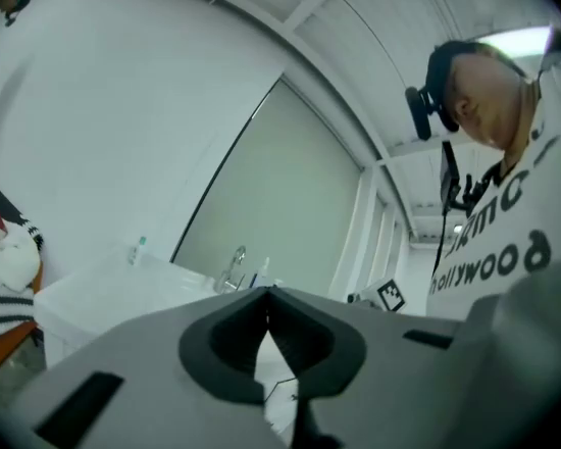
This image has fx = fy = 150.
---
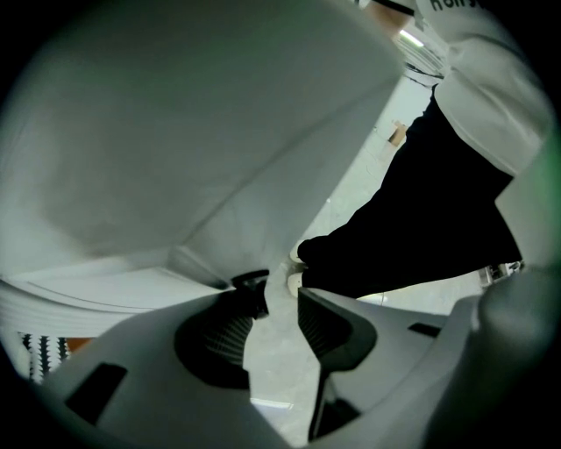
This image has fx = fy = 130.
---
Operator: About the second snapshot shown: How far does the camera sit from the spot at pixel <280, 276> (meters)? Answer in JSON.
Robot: {"estimate_m": 0.639}
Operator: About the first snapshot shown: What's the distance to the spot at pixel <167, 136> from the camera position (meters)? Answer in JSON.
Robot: {"estimate_m": 0.540}
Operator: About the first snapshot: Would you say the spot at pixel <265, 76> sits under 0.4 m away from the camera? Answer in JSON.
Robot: {"estimate": false}
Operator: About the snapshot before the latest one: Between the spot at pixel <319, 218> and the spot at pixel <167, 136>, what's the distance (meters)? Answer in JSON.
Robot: {"estimate_m": 1.300}
